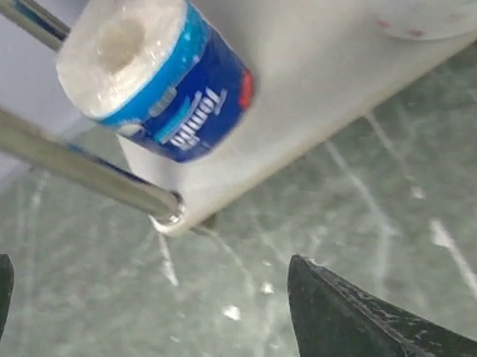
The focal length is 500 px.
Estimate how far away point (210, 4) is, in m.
0.46
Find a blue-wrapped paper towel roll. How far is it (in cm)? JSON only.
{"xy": [145, 69], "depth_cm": 32.5}
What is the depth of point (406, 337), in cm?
9.1
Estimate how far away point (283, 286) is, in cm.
42.2
